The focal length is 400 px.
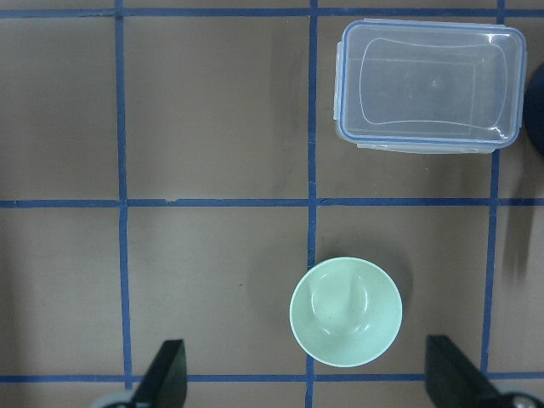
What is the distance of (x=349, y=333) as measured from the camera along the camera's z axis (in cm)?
51.9

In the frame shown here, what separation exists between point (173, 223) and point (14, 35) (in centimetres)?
31.0

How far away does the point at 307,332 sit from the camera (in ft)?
1.636

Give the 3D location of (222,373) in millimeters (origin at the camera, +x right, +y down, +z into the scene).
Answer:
(-70, 231, 538)

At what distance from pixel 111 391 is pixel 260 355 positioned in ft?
0.688

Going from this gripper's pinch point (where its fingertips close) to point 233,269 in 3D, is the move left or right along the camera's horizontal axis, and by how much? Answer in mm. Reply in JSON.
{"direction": "left", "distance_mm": 65}

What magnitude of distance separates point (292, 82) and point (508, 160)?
0.297 meters

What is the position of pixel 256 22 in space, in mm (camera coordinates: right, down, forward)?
(-22, -228, 496)

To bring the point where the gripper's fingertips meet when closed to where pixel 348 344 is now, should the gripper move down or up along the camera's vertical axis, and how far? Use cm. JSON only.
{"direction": "down", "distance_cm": 12.3}

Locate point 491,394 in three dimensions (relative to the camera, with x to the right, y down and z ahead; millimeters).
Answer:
(61, 54, 111)

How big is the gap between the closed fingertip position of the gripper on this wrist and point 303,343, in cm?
33.9

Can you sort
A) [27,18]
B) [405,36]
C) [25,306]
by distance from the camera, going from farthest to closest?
[25,306] → [27,18] → [405,36]

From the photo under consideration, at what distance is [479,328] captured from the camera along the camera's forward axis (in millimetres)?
533

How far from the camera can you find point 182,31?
0.497m

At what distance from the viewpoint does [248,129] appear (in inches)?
20.00

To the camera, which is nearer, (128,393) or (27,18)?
(27,18)

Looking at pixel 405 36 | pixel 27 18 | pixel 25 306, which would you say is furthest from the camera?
pixel 25 306

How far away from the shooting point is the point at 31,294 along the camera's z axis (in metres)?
0.526

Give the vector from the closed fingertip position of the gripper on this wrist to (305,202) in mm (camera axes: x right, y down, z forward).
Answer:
(30, -59, 357)

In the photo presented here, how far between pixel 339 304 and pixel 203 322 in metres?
0.183

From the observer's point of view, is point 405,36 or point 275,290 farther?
point 275,290

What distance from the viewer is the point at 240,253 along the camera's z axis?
0.523 meters

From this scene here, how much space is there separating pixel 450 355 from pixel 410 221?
1.351ft

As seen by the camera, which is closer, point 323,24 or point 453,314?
point 323,24

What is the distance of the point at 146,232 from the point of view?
519mm

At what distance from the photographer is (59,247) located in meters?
0.520

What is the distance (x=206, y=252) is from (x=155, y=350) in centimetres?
15.3
